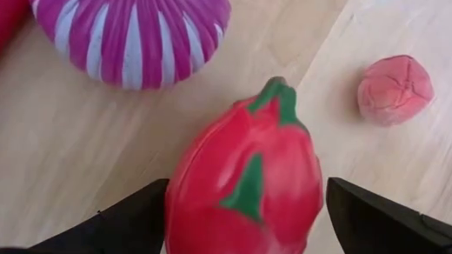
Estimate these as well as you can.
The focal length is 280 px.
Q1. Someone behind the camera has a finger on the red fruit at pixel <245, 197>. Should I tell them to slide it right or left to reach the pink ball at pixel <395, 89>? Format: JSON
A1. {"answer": "right"}

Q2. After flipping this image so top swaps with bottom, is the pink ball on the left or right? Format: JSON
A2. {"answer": "right"}

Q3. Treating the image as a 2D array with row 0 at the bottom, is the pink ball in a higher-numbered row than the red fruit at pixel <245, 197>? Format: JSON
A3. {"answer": "yes"}

